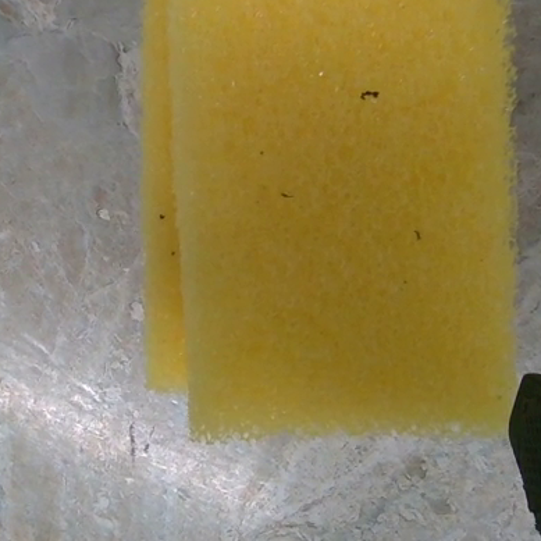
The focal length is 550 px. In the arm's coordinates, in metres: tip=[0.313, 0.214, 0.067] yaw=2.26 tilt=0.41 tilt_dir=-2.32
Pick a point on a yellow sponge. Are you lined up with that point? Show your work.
Yellow sponge: pixel (338, 6)
Where the gripper would land: (252, 378)
Offset right in the picture ≈ 0.017 m
Offset up in the picture ≈ 0.073 m
Picture right, in the arm's axes = (cos(yaw), sin(yaw)) = (cos(2.26), sin(2.26)) = (-0.636, 0.772)
Picture up, in the arm's axes = (-sin(yaw), cos(yaw)) = (-0.772, -0.636)
Move = offset right * picture right + offset up * picture up = 0.017 * (-0.636, 0.772) + 0.073 * (-0.772, -0.636) = (-0.067, -0.033) m
Goal = tip + move = (0.313, 0.214) + (-0.067, -0.033) = (0.246, 0.181) m
Length of the move = sqrt((-0.067)^2 + (-0.033)^2) = 0.075 m
Lined up (within 0.02 m)? 0.075 >= 0.02, so no
